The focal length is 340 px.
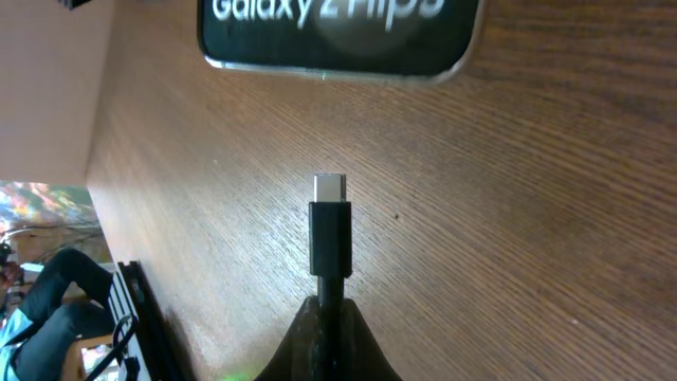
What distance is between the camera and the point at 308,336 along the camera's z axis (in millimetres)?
70

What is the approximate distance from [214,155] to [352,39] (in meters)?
0.253

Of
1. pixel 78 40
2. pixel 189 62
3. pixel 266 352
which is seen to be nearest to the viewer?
pixel 266 352

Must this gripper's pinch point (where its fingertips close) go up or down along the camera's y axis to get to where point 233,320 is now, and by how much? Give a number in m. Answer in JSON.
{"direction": "down", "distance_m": 0.065}

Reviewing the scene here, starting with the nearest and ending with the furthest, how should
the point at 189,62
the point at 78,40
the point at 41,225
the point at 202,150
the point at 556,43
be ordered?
the point at 556,43 → the point at 202,150 → the point at 189,62 → the point at 78,40 → the point at 41,225

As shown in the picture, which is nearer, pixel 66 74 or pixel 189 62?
pixel 189 62

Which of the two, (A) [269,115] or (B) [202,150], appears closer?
(A) [269,115]

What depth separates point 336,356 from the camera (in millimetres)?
80

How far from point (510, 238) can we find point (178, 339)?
0.316 m

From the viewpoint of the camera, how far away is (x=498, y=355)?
131mm

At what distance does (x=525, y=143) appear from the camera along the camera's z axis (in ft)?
0.426

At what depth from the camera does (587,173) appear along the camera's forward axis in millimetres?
116

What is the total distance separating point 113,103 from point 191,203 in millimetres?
342

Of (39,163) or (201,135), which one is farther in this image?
(39,163)

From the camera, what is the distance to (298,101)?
0.223 m

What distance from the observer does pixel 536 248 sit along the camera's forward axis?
125mm

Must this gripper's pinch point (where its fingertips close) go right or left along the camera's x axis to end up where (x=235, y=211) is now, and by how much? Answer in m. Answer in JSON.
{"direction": "left", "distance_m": 0.078}

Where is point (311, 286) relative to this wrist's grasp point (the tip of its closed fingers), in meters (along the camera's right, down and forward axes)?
(-0.014, 0.023, 0.110)

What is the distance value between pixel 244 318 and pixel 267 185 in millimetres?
99

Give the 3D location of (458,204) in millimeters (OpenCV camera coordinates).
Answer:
(52, 7, 146)

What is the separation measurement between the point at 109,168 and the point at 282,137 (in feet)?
1.431

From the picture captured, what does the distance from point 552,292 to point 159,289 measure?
0.367m

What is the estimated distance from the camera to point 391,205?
16.9 centimetres

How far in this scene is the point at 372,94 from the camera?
0.182 m

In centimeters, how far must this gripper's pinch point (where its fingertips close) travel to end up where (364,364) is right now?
3.7

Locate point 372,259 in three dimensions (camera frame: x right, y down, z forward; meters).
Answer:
(0.019, 0.036, 0.175)

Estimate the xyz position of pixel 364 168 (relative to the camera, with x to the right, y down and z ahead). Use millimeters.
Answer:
(15, -11, 182)
